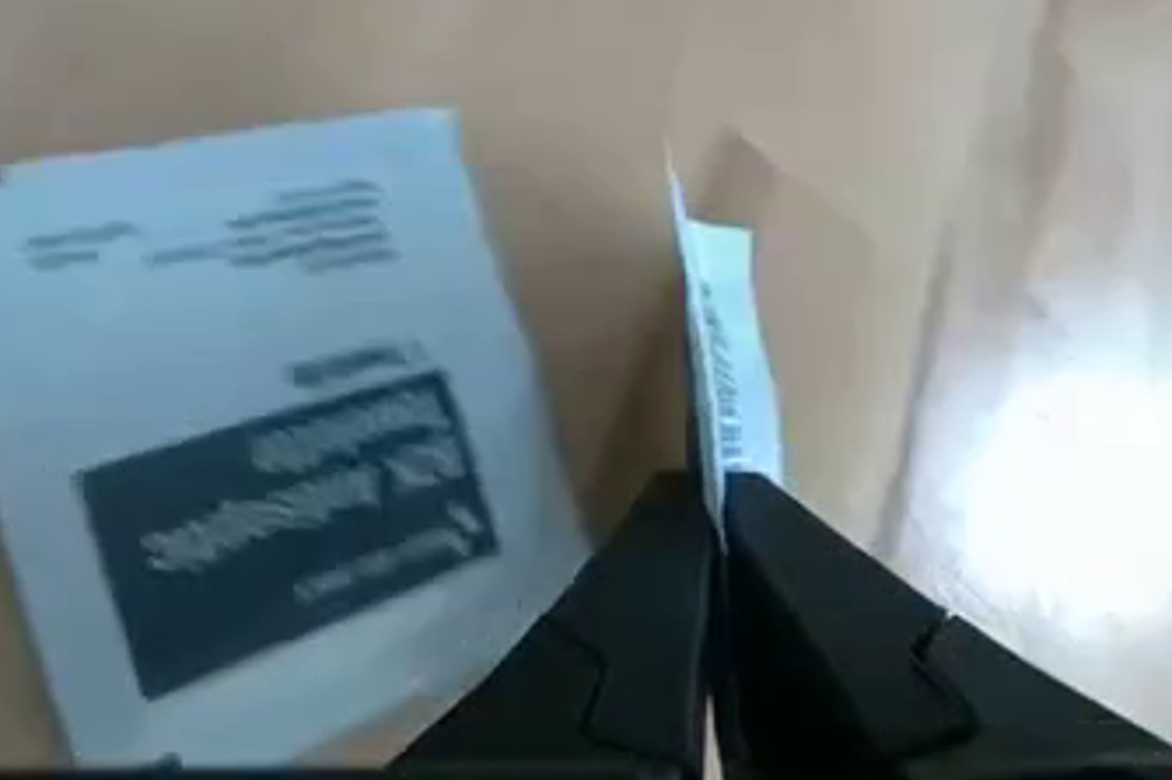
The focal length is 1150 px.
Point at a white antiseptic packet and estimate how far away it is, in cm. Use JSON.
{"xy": [229, 327], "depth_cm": 10.6}
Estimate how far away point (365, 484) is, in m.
0.111
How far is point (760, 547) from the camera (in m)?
0.088
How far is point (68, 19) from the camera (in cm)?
10.3
